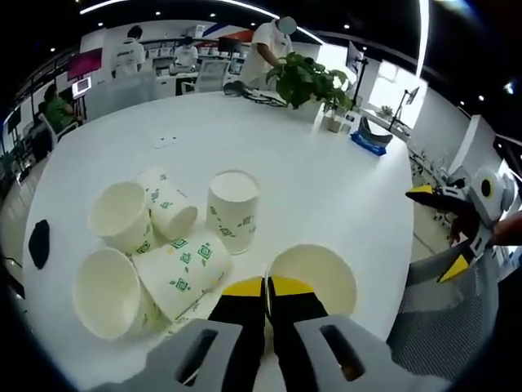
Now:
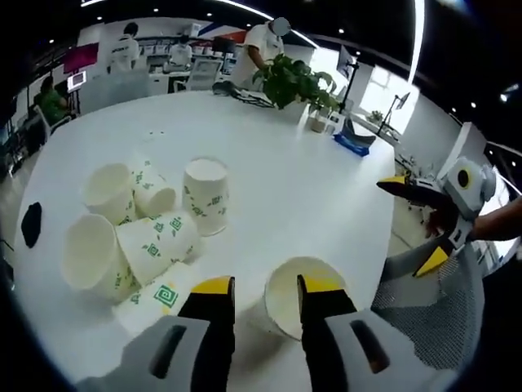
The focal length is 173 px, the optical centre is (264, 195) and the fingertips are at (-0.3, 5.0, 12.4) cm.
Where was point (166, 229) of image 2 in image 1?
[194, 260]
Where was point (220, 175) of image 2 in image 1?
[251, 194]
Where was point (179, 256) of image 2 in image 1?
[209, 285]
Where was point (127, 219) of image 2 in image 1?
[146, 244]
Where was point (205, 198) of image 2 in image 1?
[234, 219]
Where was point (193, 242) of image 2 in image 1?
[224, 268]
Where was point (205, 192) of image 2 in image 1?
[235, 213]
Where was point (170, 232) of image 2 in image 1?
[199, 262]
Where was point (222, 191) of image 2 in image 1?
[252, 209]
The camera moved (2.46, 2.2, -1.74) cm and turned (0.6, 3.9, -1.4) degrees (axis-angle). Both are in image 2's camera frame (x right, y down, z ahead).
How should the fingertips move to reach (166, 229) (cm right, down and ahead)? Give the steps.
In image 1: (194, 260)
Lens distortion: significant, but it mostly cancels in the depth
Without the rotation = (194, 260) rotated by (-0.6, -3.9, 1.4) degrees = (178, 262)
Parallax in y = 262 - 229 = 33 px
Pixels from centre = 262 - 195 = 67 px
Depth = (focal length * move down - pixels from centre * move ahead) / parallax = (173 * 2.2 - 67 * (-1.74)) / 33 = (380.6 - (-116.58)) / 33 = 497.18 / 33 = 15.1 cm
Right of the camera: about -9.8 cm
Down from the camera: about 3.4 cm
From the fingertips = (right, down, depth) - fingertips = (-9.8, 3.4, 15.1) - (-0.3, 5.0, 12.4) = (-9.5, -1.6, 2.7) cm
If I closed now, would that point be between the fingertips? no
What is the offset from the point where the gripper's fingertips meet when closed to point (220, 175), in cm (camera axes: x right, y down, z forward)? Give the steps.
In image 1: (251, 194)
Lens distortion: small
Without the rotation = (251, 194) rotated by (-0.6, -3.9, 1.4) degrees = (239, 195)
Parallax in y = 195 - 175 = 20 px
Pixels from centre = 195 - 195 = 0 px
Depth = (focal length * move down - pixels from centre * move ahead) / parallax = (173 * 2.2 - 0 * (-1.74)) / 20 = (380.6 - 0) / 20 = 380.6 / 20 = 19.0 cm
Right of the camera: about -5.0 cm
Down from the camera: about -2.3 cm
From the fingertips = (right, down, depth) - fingertips = (-5.0, -2.3, 19.0) - (-0.3, 5.0, 12.4) = (-4.7, -7.3, 6.6) cm
If I closed now, would that point be between the fingertips? no
